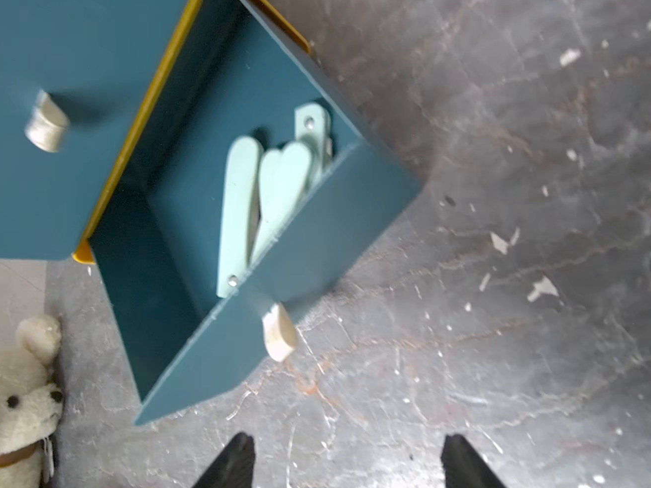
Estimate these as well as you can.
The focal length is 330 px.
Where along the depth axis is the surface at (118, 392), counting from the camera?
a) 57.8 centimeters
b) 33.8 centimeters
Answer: b
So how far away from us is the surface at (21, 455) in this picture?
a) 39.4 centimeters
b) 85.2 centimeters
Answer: a
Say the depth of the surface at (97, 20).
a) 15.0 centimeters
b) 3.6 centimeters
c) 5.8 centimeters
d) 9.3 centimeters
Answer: a
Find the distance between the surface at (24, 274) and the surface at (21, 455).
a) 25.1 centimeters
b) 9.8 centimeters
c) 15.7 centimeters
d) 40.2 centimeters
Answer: a
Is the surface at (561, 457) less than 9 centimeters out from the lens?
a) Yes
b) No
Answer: b
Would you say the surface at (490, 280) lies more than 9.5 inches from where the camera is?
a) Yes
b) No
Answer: b
